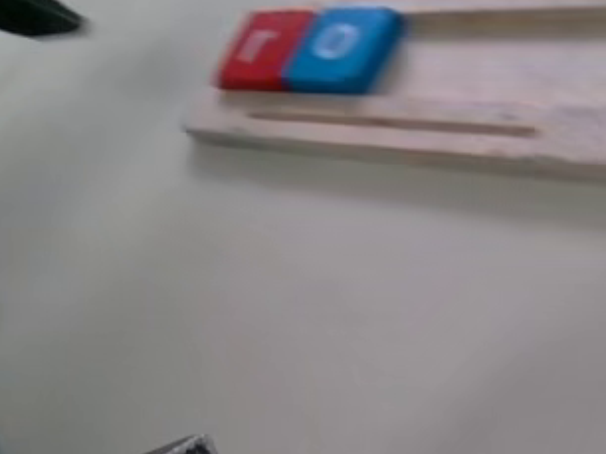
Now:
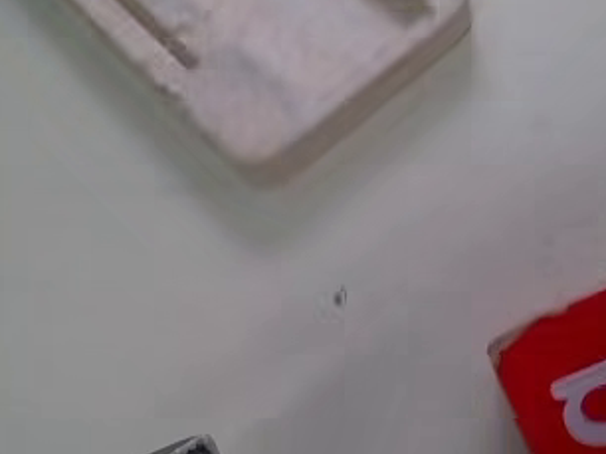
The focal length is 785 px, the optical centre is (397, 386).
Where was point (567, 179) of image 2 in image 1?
out of view
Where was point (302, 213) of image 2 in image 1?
out of view
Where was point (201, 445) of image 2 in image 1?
on the gripper
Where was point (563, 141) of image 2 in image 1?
out of view
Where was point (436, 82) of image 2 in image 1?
out of view
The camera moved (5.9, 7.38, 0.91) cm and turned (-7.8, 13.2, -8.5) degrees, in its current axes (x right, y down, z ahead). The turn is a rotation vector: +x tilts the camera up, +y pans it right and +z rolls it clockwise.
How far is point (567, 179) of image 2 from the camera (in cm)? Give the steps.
Match in image 1: out of view, so can't triangulate
Depth by eye ≈ 13.5 cm
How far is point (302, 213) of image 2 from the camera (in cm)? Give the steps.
Match in image 1: out of view, so can't triangulate
Depth by eye ≈ 13.9 cm
